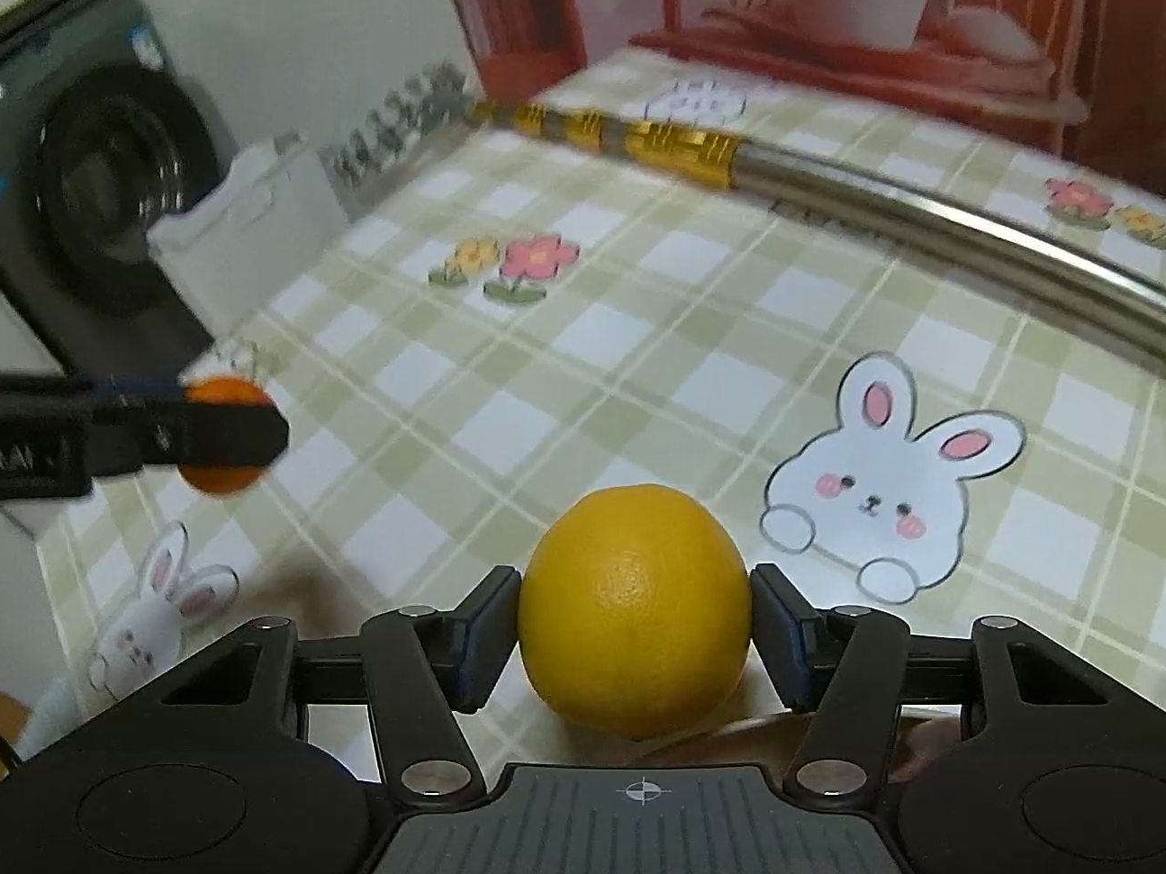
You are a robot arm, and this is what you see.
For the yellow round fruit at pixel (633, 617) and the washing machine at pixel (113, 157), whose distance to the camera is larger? The washing machine is further.
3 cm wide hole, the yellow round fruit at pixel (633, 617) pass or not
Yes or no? No
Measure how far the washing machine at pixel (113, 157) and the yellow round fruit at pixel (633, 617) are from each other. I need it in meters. It comes to 1.421 m.
